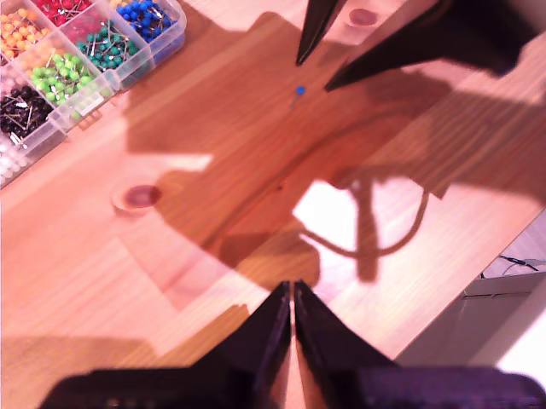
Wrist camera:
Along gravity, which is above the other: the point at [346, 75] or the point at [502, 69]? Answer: The point at [502, 69].
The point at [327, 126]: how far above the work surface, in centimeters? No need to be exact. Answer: 0 centimeters.
